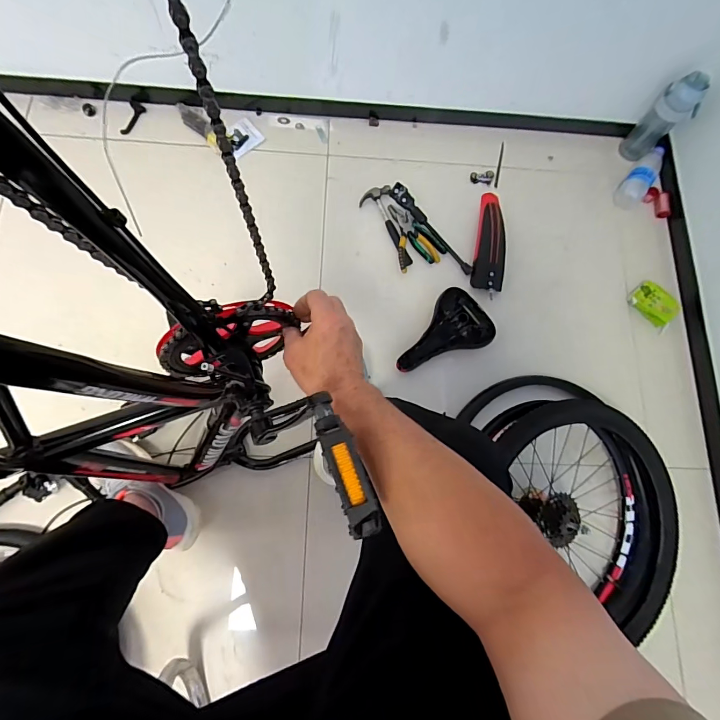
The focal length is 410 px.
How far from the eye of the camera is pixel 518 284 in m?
1.023

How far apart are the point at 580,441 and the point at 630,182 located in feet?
2.257

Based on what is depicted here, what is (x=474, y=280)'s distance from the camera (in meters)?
1.005

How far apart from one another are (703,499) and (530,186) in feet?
2.817

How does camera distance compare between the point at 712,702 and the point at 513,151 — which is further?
the point at 513,151

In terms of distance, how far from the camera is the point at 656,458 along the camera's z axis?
879 millimetres

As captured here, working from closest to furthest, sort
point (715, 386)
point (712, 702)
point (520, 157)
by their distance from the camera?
1. point (712, 702)
2. point (715, 386)
3. point (520, 157)

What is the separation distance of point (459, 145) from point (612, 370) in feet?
2.336

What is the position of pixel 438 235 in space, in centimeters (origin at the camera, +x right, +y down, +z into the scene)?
(20.0, -31.8, 103.5)

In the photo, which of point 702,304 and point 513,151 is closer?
point 702,304

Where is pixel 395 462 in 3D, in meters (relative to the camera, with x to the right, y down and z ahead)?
(0.031, 0.089, 0.356)

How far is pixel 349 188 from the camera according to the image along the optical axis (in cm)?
104.9

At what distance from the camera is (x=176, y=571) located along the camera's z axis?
87.0 centimetres

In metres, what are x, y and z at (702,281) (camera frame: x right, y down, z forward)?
(0.813, -0.187, 0.972)

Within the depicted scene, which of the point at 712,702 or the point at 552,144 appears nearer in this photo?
the point at 712,702

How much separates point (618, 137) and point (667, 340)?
562 mm

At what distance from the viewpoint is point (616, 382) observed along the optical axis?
3.325ft

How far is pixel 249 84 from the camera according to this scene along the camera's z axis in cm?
103.2

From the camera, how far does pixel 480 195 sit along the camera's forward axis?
1.062 metres

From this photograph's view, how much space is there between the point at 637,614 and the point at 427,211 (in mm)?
997

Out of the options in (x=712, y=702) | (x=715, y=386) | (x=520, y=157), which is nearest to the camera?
(x=712, y=702)

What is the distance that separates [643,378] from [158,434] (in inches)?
45.09

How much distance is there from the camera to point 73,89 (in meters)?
1.032
